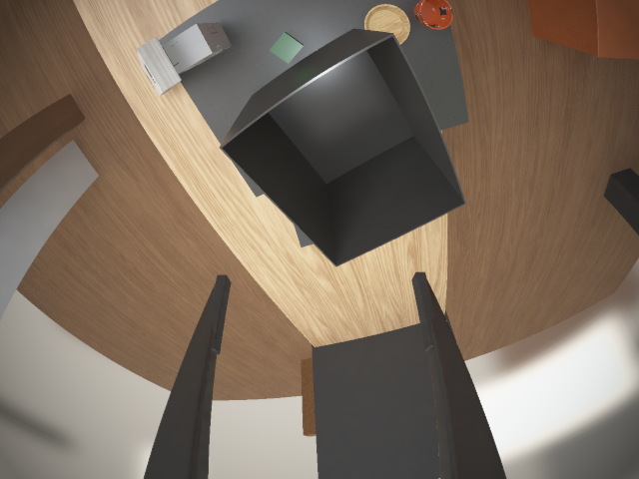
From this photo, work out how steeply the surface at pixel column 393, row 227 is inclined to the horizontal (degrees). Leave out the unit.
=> 90
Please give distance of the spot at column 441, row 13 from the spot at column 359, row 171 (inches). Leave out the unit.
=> 12.1
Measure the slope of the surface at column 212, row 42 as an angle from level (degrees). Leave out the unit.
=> 89
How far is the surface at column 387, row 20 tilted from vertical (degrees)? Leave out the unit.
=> 90
